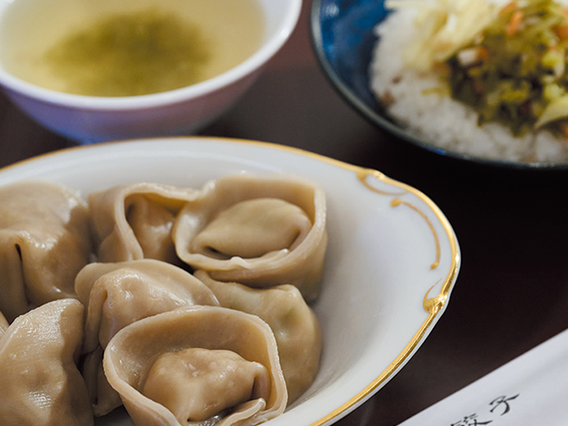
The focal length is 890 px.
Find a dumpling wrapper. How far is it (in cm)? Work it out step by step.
Pixel: (204, 336)
Opposite edges: (106, 372), (280, 369)
Apparent size = sqrt((280 - 106)^2 + (372 - 369)^2) = 174 px
Actual size ≈ 4.5 cm
Depth = focal length * actual size / apparent size = 890 * 4.5 / 174 = 23.0 cm
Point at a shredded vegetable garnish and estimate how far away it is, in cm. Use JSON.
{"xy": [445, 23], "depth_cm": 32.8}
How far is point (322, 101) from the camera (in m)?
0.355
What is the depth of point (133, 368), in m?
0.233
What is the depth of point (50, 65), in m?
0.334
